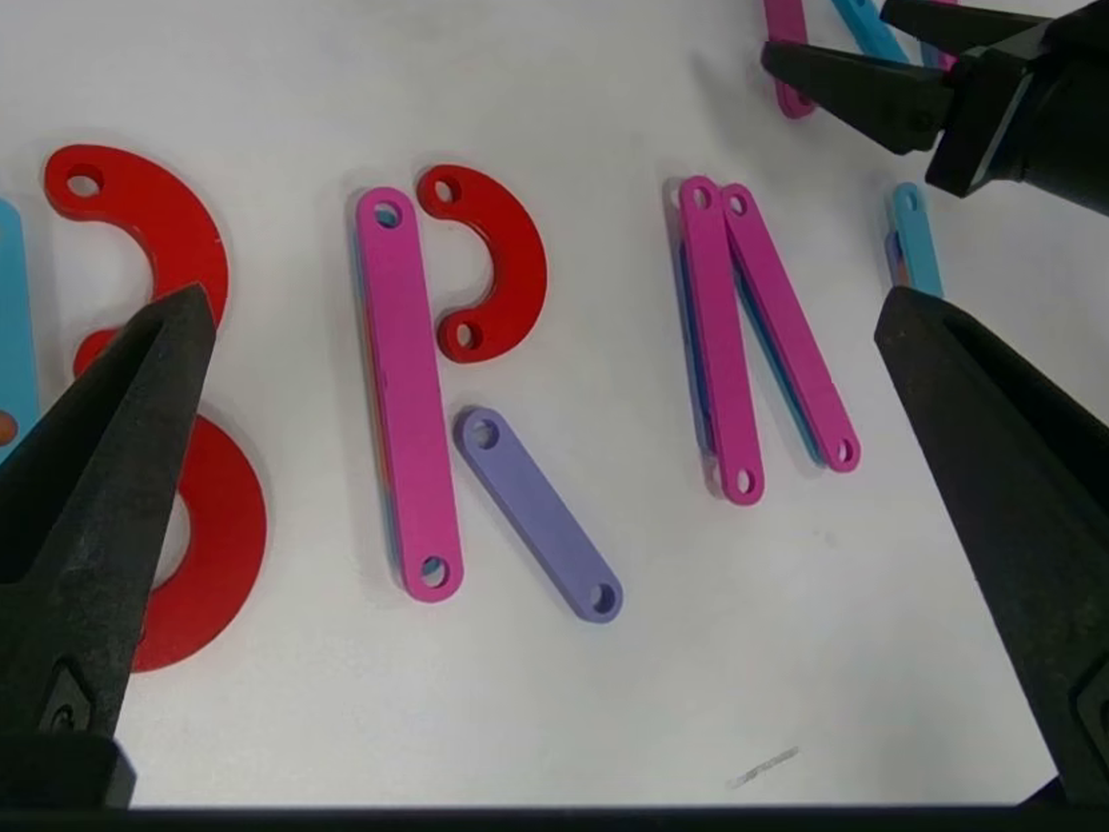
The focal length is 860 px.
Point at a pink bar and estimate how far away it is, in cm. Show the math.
Pixel: (391, 259)
Edge pixels: (383, 189), (434, 601)
Span in the image = √((434 - 383)² + (601 - 189)²) = 415 px
Actual span ≈ 13.0 cm
Depth = focal length · actual span / span in the image = 860 · 13.0 / 415 = 26.9 cm
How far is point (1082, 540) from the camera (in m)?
0.08
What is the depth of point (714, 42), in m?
0.38
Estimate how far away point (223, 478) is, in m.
0.24
